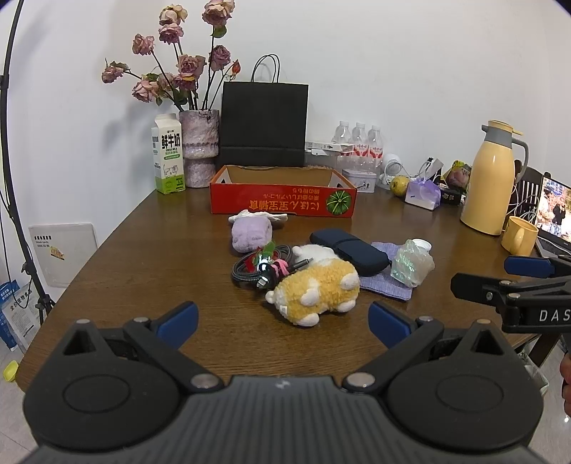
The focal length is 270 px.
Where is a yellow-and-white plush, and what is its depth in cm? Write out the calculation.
Position in the image: (328, 286)
Edge pixels: (279, 312), (357, 274)
Span in the image = √((357 − 279)² + (312 − 274)²) = 87 px
Real span ≈ 9.5 cm
Depth = focal length × real span ÷ span in the image = 270 × 9.5 ÷ 87 = 29.5 cm
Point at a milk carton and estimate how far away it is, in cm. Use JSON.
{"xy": [167, 144], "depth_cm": 66.4}
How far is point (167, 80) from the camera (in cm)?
64.3
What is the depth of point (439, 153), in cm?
94.3
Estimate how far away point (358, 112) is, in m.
0.85
